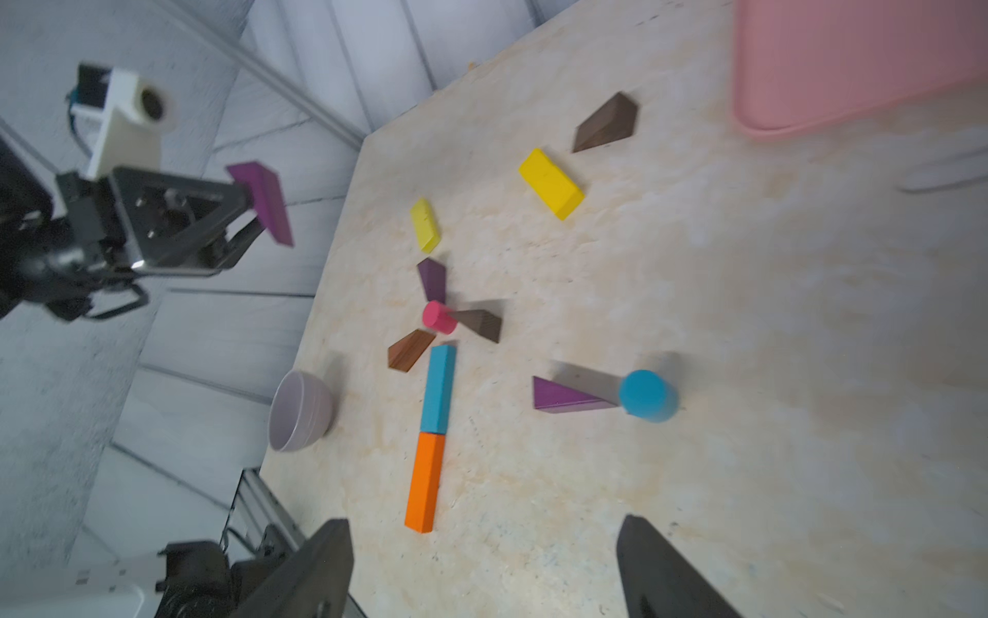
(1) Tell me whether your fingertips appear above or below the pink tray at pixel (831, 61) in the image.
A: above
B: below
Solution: B
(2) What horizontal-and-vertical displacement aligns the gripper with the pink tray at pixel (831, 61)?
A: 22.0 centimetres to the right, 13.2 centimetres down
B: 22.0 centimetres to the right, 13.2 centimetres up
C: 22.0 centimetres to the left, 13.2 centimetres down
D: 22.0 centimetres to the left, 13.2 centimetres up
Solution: B
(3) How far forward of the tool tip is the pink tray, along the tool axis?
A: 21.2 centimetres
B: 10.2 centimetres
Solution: A
